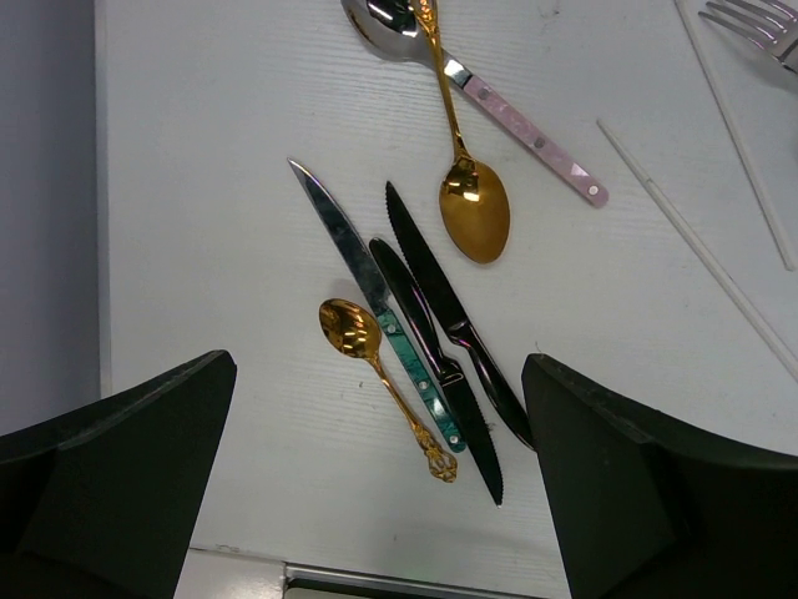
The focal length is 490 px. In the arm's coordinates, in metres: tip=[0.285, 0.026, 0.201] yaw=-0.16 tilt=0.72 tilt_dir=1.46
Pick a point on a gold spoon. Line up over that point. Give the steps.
Gold spoon: at (353, 331)
Where the gripper would land: (397, 288)
Gap right in the picture ≈ -0.029 m
Gap up in the picture ≈ -0.028 m
Picture right, in the arm's axes = (cos(yaw), sin(yaw)) = (cos(-0.16), sin(-0.16)) = (0.987, -0.159)
Picture up, in the arm's axes = (-sin(yaw), cos(yaw)) = (0.159, 0.987)
Move = gap right × picture right + gap up × picture up = -0.029 × (0.987, -0.159) + (-0.028) × (0.159, 0.987) = (-0.033, -0.023) m
Goal = tip + move = (0.285, 0.026) + (-0.033, -0.023) = (0.252, 0.003) m
Distance to move = √((-0.033)² + (-0.023)²) = 0.040 m
Lined up to begin with (within 0.02 m)? 0.040 ≥ 0.02, so no
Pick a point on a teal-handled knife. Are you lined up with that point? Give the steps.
Teal-handled knife: at (364, 268)
Where the gripper would land: (397, 288)
Gap right in the picture ≈ -0.022 m
Gap up in the picture ≈ 0.014 m
Picture right, in the arm's axes = (cos(yaw), sin(yaw)) = (cos(-0.16), sin(-0.16)) = (0.987, -0.159)
Picture up, in the arm's axes = (-sin(yaw), cos(yaw)) = (0.159, 0.987)
Move = gap right × picture right + gap up × picture up = -0.022 × (0.987, -0.159) + 0.014 × (0.159, 0.987) = (-0.019, 0.017) m
Goal = tip + move = (0.285, 0.026) + (-0.019, 0.017) = (0.266, 0.043) m
Distance to move = √((-0.019)² + 0.017²) = 0.025 m
Lined up (within 0.02 m)? 0.025 ≥ 0.02, so no
